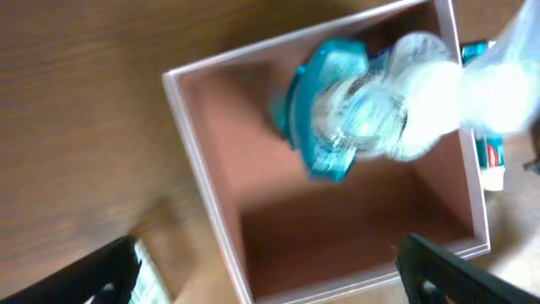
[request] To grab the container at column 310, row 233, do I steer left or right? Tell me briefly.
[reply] Right, no doubt.
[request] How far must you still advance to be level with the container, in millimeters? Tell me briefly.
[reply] I'd say 158 mm.
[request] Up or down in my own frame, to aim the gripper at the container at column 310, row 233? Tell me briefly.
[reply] Move the gripper down.
